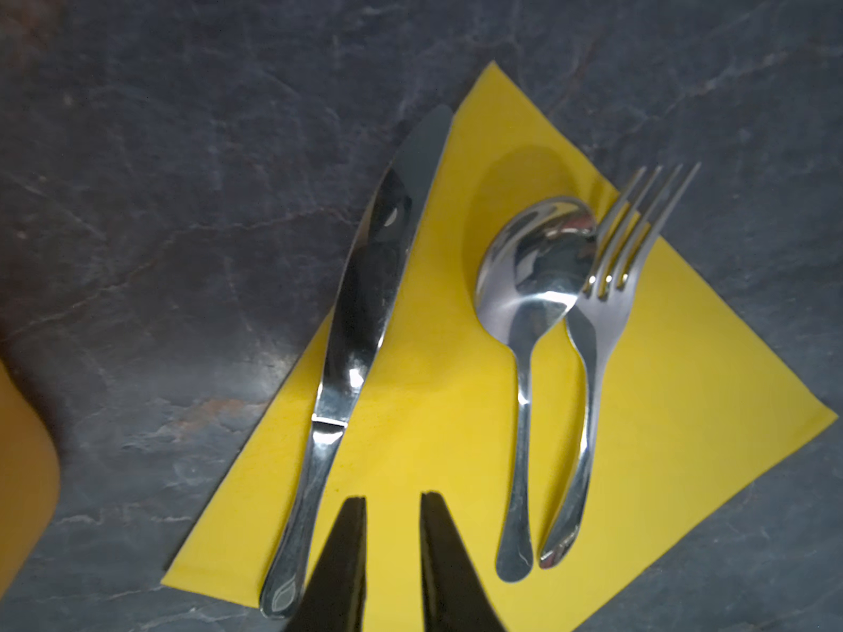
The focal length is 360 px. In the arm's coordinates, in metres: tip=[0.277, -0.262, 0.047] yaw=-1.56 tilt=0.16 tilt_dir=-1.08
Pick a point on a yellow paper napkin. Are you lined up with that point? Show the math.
Yellow paper napkin: at (710, 410)
Going straight down, the gripper lands at: (368, 430)
Error right in the picture ≈ 0.136 m
Error up in the picture ≈ -0.004 m
Picture right, in the arm's axes = (cos(yaw), sin(yaw)) = (cos(-1.56), sin(-1.56)) = (0.011, -1.000)
Picture up, in the arm's axes = (-sin(yaw), cos(yaw)) = (1.000, 0.011)
Move = error right * picture right + error up * picture up = 0.136 * (0.011, -1.000) + (-0.004) * (1.000, 0.011) = (-0.003, -0.136) m
Target = tip + move = (0.277, -0.262) + (-0.003, -0.136) = (0.274, -0.398) m
Distance to move = sqrt((-0.003)^2 + (-0.136)^2) = 0.136 m
Lined up (within 0.02 m)? 0.136 >= 0.02, so no
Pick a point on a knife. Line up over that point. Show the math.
Knife: at (373, 271)
Going straight down, the gripper lands at: (368, 430)
Error right in the picture ≈ 0.002 m
Error up in the picture ≈ 0.054 m
Picture right, in the arm's axes = (cos(yaw), sin(yaw)) = (cos(-1.56), sin(-1.56)) = (0.011, -1.000)
Picture up, in the arm's axes = (-sin(yaw), cos(yaw)) = (1.000, 0.011)
Move = error right * picture right + error up * picture up = 0.002 * (0.011, -1.000) + 0.054 * (1.000, 0.011) = (0.054, -0.001) m
Target = tip + move = (0.277, -0.262) + (0.054, -0.001) = (0.331, -0.263) m
Distance to move = sqrt(0.054^2 + (-0.001)^2) = 0.054 m
Lined up before moving (within 0.02 m)? 0.054 >= 0.02, so no
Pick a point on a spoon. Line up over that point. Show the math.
Spoon: at (540, 255)
Going straight down, the gripper lands at: (368, 430)
Error right in the picture ≈ 0.045 m
Error up in the picture ≈ 0.060 m
Picture right, in the arm's axes = (cos(yaw), sin(yaw)) = (cos(-1.56), sin(-1.56)) = (0.011, -1.000)
Picture up, in the arm's axes = (-sin(yaw), cos(yaw)) = (1.000, 0.011)
Move = error right * picture right + error up * picture up = 0.045 * (0.011, -1.000) + 0.060 * (1.000, 0.011) = (0.060, -0.044) m
Target = tip + move = (0.277, -0.262) + (0.060, -0.044) = (0.337, -0.306) m
Distance to move = sqrt(0.060^2 + (-0.044)^2) = 0.074 m
Lined up before moving (within 0.02 m)? 0.074 >= 0.02, so no
